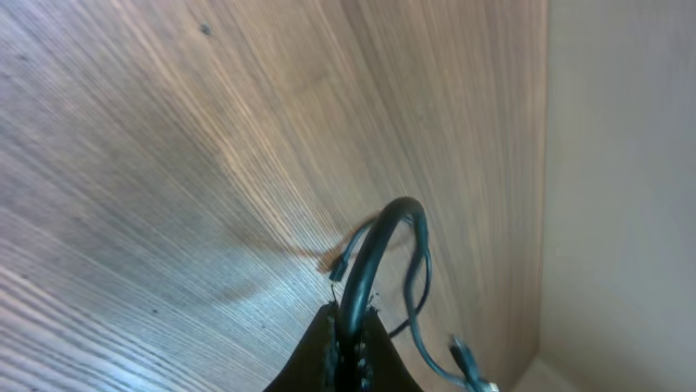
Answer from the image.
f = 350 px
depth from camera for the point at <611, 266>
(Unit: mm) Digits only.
573

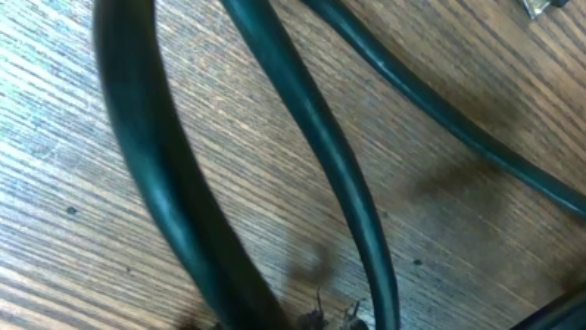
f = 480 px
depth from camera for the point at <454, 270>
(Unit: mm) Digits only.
150

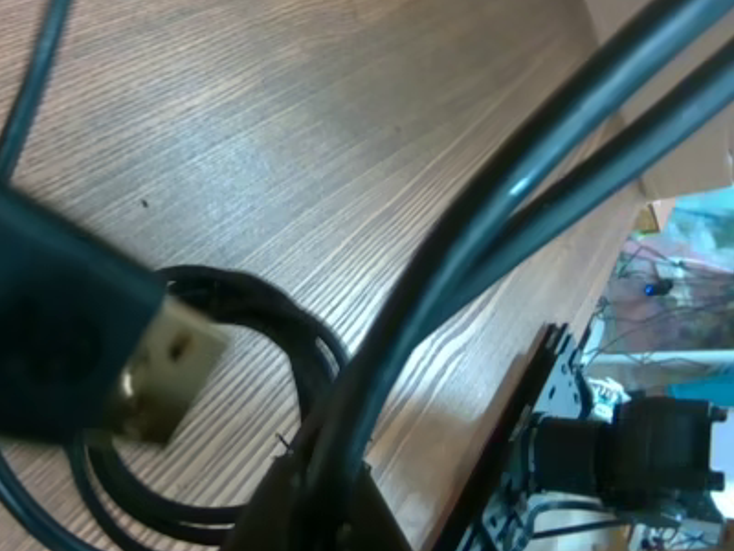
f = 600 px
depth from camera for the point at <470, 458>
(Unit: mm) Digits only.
495

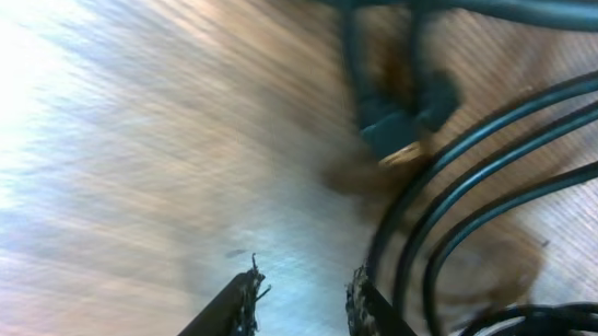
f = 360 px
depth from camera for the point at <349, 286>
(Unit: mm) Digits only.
152

